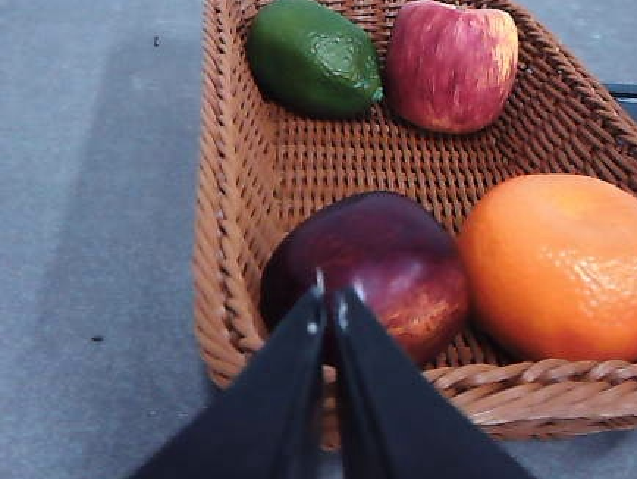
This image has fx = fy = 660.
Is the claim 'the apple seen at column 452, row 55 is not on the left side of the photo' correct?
yes
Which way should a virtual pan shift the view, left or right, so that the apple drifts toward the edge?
left
